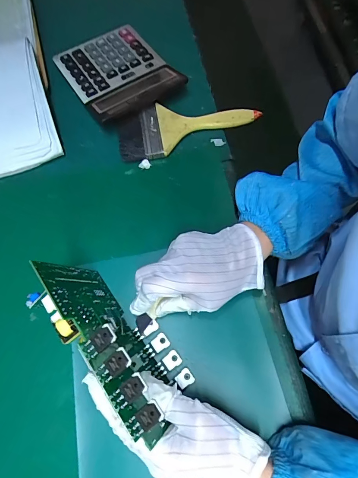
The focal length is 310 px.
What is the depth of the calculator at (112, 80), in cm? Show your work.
Edges: (53, 56), (187, 81)
Actual size ≈ 21.1 cm
Apparent size = √((187 − 53)² + (81 − 56)²) = 136 px
Depth = focal length × actual size ÷ apparent size = 310 × 21.1 ÷ 136 = 48.1 cm
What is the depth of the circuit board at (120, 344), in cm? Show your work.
Edges: (31, 260), (165, 430)
Actual size ≈ 21.4 cm
Apparent size = √((165 − 31)² + (430 − 260)²) = 216 px
Depth = focal length × actual size ÷ apparent size = 310 × 21.4 ÷ 216 = 30.7 cm
